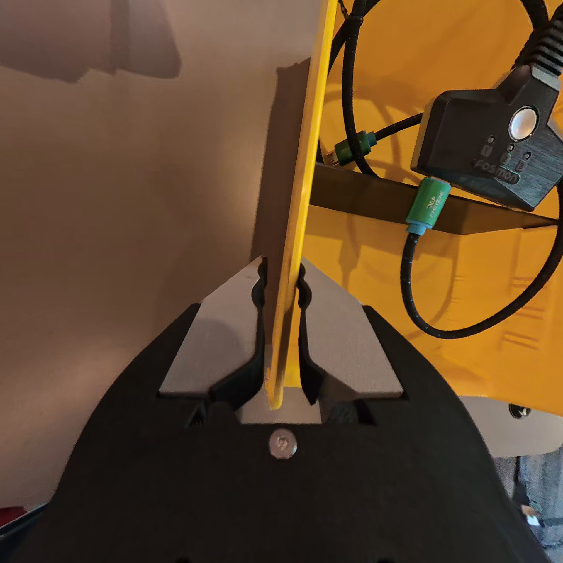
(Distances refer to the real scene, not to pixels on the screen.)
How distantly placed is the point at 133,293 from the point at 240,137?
0.531 ft

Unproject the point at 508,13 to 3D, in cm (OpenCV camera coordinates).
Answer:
(15.0, -17.8, 15.7)

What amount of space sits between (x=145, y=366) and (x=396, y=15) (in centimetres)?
26.0

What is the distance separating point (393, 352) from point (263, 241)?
0.527 ft

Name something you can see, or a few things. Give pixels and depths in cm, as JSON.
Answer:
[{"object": "yellow bin", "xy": [307, 182], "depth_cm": 11.2}, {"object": "black HDMI switch", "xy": [487, 146], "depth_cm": 11.7}, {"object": "black divider", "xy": [365, 192], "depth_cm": 17.3}]

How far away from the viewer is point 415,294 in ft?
0.786

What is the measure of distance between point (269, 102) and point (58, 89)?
16.2 cm

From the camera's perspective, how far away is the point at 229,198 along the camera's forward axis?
0.208m

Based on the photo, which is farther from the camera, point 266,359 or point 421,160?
point 266,359

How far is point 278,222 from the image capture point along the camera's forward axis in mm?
217

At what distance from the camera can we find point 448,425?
57 mm

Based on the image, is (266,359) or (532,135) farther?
(266,359)

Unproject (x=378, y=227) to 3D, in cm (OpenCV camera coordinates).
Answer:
(9.4, -5.2, 23.0)

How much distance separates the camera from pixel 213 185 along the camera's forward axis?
0.205 metres

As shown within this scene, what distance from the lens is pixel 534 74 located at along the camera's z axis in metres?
0.105

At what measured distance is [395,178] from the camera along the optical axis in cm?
22.9

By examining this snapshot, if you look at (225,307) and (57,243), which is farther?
(57,243)

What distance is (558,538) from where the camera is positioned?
137.1cm
